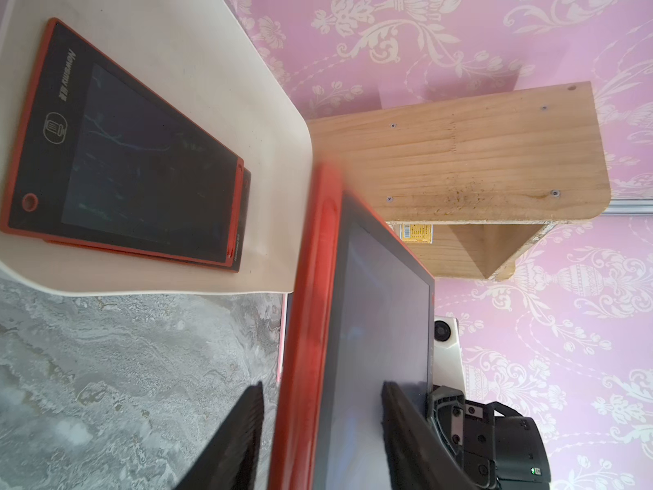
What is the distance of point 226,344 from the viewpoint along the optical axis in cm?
38.5

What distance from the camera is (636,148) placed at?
1.925ft

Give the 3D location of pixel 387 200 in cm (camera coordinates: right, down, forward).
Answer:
(9.5, -6.6, 43.5)

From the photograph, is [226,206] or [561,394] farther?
[561,394]

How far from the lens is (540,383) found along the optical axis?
70.1 centimetres

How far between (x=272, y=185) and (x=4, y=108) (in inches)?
12.93

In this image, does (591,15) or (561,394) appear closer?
(591,15)

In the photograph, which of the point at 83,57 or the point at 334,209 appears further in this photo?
the point at 83,57

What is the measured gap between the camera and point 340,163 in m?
0.480

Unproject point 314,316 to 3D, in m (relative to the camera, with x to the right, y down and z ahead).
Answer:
(-0.004, 0.020, 0.083)

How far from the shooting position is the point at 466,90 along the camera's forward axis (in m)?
0.501

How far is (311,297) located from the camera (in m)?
0.083

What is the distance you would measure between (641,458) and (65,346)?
1.051m

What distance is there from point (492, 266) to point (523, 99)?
13.65 inches

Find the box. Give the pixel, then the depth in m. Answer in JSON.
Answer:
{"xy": [274, 127], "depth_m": 0.430}

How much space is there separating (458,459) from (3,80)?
0.428 metres

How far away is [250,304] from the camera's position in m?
0.440

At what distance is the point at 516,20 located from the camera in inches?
15.15
